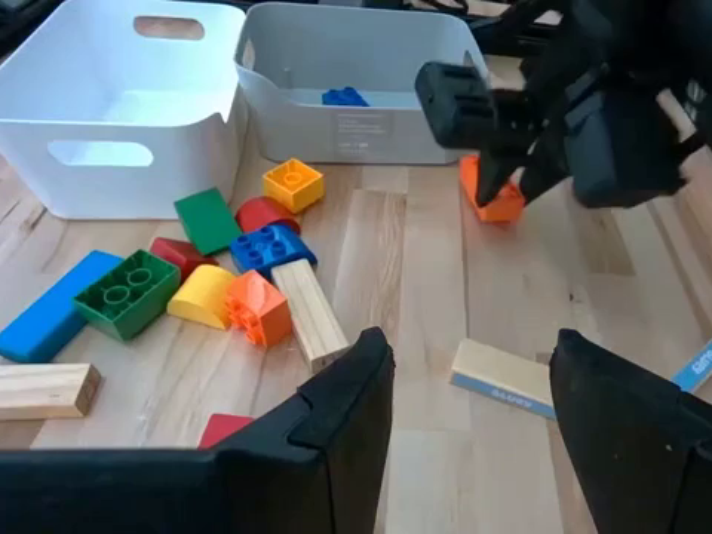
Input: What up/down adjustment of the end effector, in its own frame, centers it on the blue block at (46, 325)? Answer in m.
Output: 0.061 metres down
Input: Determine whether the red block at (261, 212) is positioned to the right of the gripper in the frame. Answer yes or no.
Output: no
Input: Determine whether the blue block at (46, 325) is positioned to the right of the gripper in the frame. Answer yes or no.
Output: no
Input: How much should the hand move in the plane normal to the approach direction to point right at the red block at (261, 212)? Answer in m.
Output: 0.126 metres left / 0.021 metres down
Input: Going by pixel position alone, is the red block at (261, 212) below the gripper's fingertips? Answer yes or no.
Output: no
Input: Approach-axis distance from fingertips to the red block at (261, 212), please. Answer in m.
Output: 0.233 metres
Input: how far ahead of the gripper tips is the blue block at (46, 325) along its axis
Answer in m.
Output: 0.137 metres
